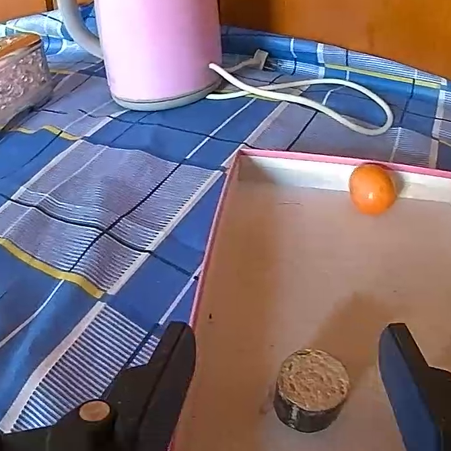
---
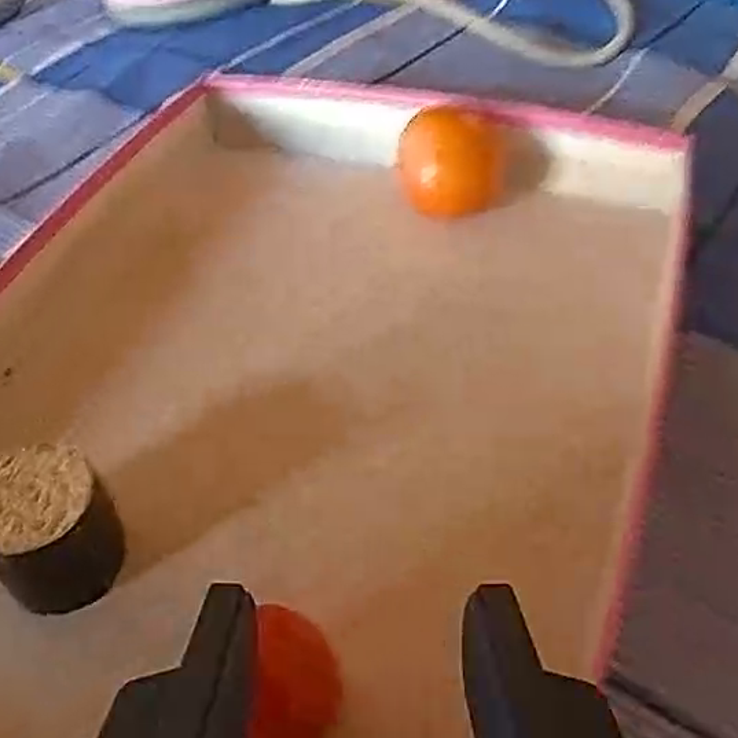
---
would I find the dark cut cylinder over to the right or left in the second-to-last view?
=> right
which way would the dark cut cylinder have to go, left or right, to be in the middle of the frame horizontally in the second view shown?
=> right
